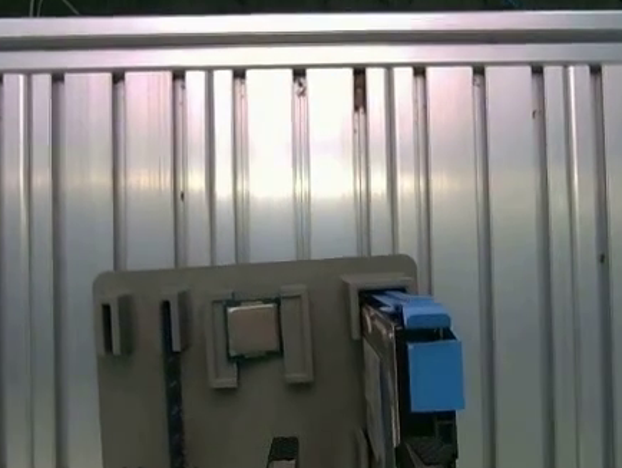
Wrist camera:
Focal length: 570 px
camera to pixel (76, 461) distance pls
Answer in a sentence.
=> Pixel (76, 461) sits about 36.5 cm away.
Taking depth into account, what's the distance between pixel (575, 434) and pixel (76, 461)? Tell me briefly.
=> Around 32.7 cm.
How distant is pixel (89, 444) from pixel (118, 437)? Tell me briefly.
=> Just about 2.4 cm.
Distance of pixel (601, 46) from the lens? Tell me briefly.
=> Maybe 38.1 cm.
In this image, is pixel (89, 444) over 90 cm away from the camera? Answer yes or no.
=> no
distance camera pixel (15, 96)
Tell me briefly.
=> Around 37.6 cm.
